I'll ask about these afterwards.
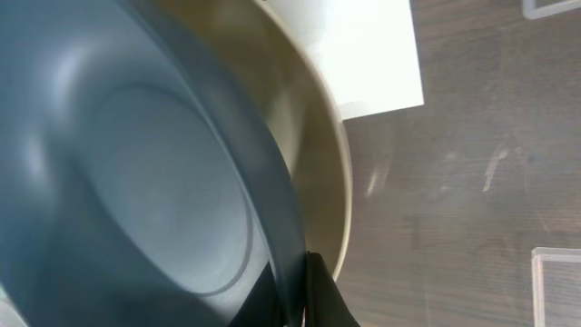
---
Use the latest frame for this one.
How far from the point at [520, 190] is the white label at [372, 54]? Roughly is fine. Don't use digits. Four inches.
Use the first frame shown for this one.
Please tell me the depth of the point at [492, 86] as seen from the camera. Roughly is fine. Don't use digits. Five inches.
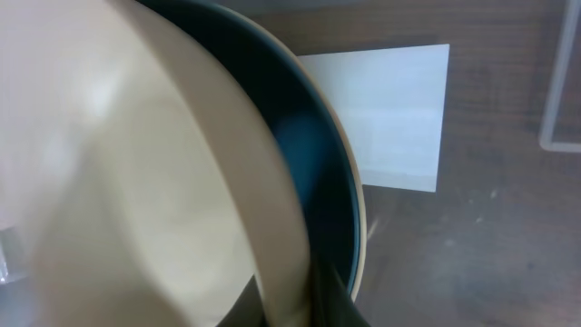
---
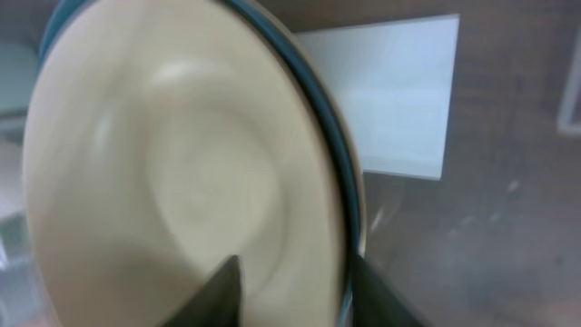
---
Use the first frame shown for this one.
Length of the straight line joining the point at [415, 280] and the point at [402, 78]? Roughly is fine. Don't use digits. Five inches.
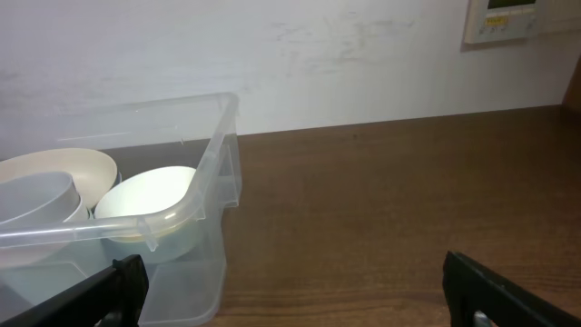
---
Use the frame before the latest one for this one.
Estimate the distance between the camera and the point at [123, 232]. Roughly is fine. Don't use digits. Seven inches.
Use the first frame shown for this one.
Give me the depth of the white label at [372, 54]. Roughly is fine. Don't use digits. Six inches.
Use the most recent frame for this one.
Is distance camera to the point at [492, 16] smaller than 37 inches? Yes.
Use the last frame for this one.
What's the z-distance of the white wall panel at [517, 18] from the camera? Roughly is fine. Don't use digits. Twenty inches.
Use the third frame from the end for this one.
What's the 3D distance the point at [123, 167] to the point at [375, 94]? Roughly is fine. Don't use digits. Five inches.
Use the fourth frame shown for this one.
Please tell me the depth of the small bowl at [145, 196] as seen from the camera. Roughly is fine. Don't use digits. Fourteen inches.
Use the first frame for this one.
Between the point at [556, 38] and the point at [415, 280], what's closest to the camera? The point at [556, 38].
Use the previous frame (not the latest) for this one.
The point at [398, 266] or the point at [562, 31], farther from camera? The point at [398, 266].
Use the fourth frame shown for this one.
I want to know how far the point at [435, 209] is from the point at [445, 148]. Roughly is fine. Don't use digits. Seven inches.
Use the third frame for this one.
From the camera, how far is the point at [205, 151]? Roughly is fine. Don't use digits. Seven inches.
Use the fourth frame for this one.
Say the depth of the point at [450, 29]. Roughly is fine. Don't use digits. Twenty-one inches.
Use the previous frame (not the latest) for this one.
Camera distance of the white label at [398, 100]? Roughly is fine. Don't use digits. Six inches.
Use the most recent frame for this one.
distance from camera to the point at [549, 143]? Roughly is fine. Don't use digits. Nineteen inches.
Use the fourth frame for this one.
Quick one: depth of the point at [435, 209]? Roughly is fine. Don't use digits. Fourteen inches.
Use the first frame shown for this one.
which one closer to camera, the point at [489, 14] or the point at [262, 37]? The point at [489, 14].
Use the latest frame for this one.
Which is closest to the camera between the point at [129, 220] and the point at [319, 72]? The point at [129, 220].
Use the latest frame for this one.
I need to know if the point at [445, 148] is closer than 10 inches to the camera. No.
